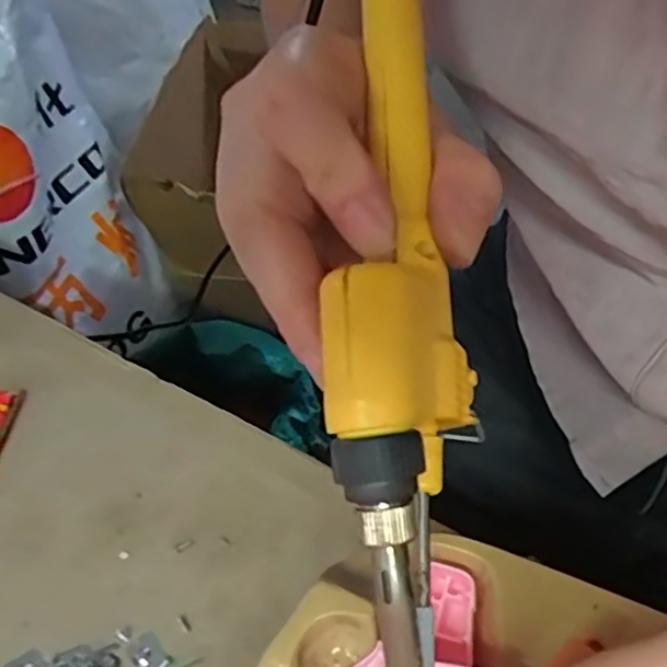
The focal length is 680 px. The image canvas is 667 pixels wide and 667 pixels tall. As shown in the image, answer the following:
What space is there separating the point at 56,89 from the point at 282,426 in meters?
0.399

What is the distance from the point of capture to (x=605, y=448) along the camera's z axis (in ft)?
0.942

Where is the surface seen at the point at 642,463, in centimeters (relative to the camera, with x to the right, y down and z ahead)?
(13.3, 5.6, 27.4)

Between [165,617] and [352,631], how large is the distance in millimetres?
96

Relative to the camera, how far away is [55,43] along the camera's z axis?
75.1 centimetres

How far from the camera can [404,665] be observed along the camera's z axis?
0.135 m

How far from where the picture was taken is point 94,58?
3.154 feet

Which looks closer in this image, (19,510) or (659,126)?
(659,126)

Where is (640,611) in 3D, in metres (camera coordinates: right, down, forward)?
(0.092, 0.084, 0.188)

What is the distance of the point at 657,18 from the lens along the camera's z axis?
0.564 feet

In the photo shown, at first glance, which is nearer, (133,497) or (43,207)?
(133,497)

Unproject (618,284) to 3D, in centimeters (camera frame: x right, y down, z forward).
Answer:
(11.0, -1.9, 25.1)

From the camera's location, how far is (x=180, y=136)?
0.906m

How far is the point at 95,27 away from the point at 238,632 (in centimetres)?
89.0

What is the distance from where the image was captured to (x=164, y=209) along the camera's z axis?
34.15 inches

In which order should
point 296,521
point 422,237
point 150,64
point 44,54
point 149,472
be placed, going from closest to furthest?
point 422,237, point 296,521, point 149,472, point 44,54, point 150,64

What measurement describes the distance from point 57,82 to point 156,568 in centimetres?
62.0

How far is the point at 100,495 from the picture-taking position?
0.299 m

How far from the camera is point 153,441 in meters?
0.310

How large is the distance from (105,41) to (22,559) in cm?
83.9

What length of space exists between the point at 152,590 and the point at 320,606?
0.332 feet

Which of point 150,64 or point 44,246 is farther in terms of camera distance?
point 150,64

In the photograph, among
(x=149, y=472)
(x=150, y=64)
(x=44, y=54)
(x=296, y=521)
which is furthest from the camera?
(x=150, y=64)
